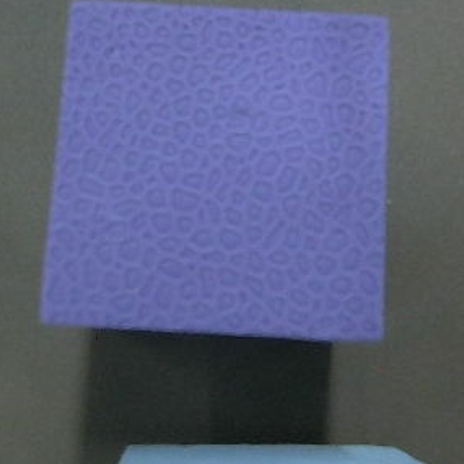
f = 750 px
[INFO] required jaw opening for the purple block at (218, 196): 6.0 centimetres
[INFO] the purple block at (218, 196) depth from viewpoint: 13.6 centimetres
